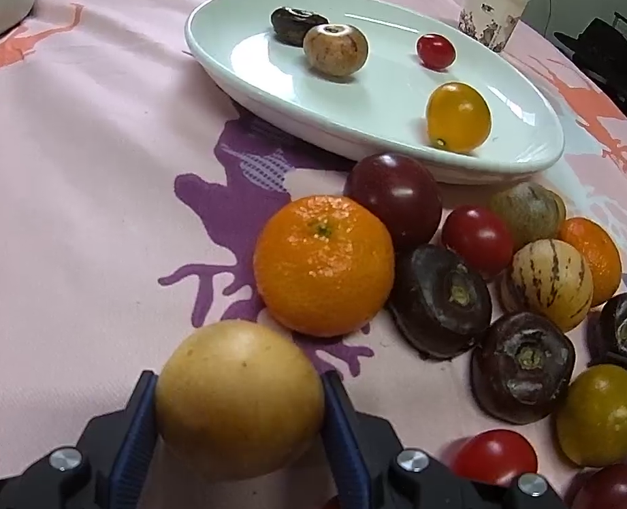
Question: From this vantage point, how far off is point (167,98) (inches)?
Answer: About 8.3 inches from the camera.

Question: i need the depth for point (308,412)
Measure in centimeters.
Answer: Somewhere near 10.1 centimeters.

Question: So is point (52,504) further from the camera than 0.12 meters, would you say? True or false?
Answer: False.

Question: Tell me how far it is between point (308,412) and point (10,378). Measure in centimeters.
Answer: It comes to 9.5 centimeters.

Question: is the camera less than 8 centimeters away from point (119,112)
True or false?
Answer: False.

